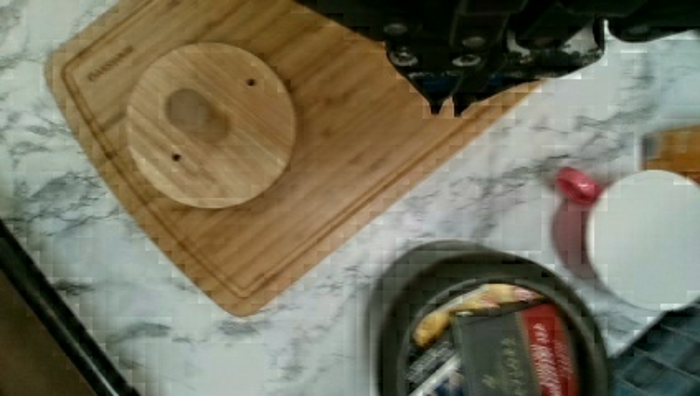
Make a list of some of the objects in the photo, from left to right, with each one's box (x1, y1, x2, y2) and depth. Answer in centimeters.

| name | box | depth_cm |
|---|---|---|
| wooden cutting board | [46, 0, 532, 315] | 46.7 |
| round wooden lid | [125, 43, 296, 208] | 38.7 |
| black pot | [378, 241, 612, 396] | 35.0 |
| black and red box | [451, 304, 579, 396] | 35.4 |
| white round lid | [586, 170, 700, 310] | 40.3 |
| wooden cutting board | [642, 125, 700, 183] | 42.9 |

